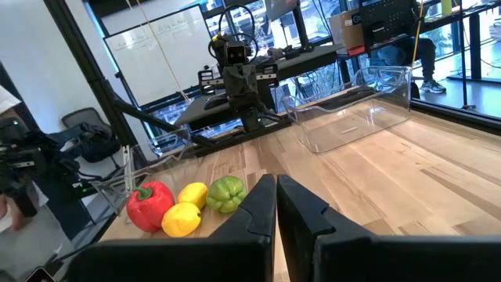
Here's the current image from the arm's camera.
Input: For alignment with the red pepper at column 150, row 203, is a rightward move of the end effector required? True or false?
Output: false
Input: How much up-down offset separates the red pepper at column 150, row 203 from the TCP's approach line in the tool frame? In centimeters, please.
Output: down: 19.4 cm
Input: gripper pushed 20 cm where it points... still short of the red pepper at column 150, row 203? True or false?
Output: true
